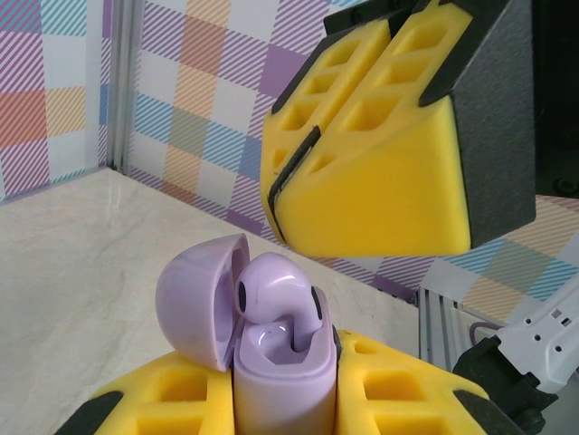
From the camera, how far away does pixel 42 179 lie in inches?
26.60

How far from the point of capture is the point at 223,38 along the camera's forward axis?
2.184 ft

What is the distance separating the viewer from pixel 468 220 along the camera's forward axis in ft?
0.230

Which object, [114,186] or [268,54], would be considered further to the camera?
[114,186]

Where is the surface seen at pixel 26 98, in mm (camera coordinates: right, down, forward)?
(-428, -200, 583)

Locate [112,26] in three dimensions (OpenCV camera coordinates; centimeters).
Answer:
(-33.6, -37.5, 68.8)

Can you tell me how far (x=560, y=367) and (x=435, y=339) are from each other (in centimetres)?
27.2

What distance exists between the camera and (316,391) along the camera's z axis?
0.198ft

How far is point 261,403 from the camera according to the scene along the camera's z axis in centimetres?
6.1

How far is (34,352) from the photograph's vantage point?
0.388m

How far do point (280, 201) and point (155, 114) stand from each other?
0.788 meters

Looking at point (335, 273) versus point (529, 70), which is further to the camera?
point (335, 273)

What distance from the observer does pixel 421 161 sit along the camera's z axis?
0.211 ft

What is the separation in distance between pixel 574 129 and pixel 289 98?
0.079m

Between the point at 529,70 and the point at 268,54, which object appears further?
the point at 268,54

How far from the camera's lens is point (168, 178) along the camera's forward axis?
0.830m

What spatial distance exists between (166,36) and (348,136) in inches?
29.79
